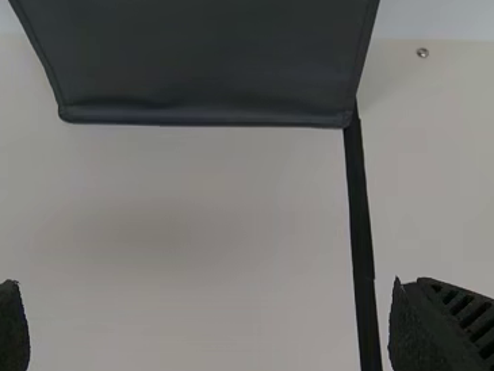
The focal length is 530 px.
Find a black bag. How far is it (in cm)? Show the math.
Position in the image: (154, 30)
Edges: (27, 31), (370, 31)
Span in the image = 370 - 27 = 343 px
True span: about 28.5 cm
Depth = focal length * true span / span in the image = 530 * 28.5 / 343 = 44.0 cm
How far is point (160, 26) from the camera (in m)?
0.429
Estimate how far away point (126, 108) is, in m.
0.523
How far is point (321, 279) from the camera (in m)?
0.467
